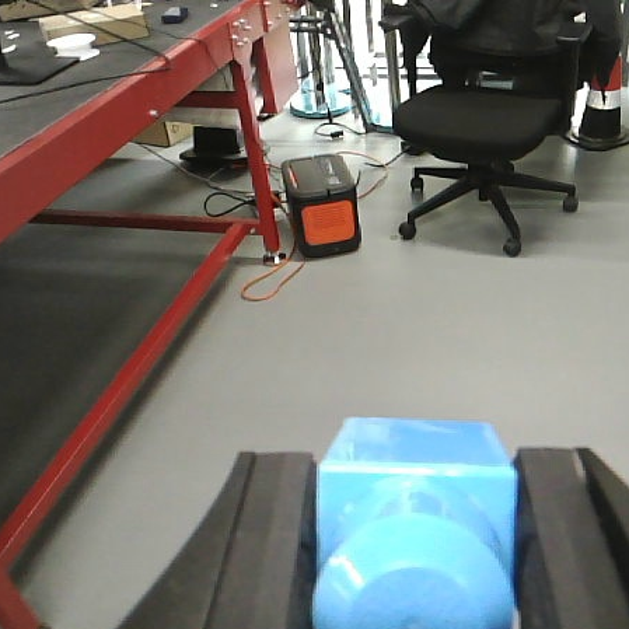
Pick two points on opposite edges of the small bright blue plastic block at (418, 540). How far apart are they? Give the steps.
Physical span ≈ 2.8 cm
Edges: (317, 537), (514, 543)
Span in the image = √((514 - 317)² + (543 - 537)²) = 197 px
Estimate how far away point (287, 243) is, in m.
2.43
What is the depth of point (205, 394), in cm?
181.2
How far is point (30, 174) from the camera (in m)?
1.16
